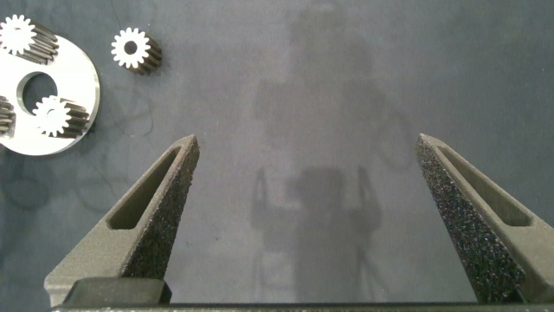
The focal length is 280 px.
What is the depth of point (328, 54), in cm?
29.6
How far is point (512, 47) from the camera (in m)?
0.281
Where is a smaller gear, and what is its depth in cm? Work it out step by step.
Location: (28, 39)
Edges: (19, 57), (36, 24)
Size in pixels = √((36 - 19)² + (57 - 24)²) = 37 px
Real size ≈ 3.9 cm
Distance from the camera = focal length × real size / size in pixels = 280 × 3.9 / 37 = 29.5 cm
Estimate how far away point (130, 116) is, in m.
0.313
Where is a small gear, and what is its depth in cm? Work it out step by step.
Location: (137, 51)
Edges: (128, 68), (145, 33)
Size in pixels = √((145 - 128)² + (68 - 33)²) = 39 px
Real size ≈ 4.0 cm
Distance from the camera = focal length × real size / size in pixels = 280 × 4.0 / 39 = 28.7 cm
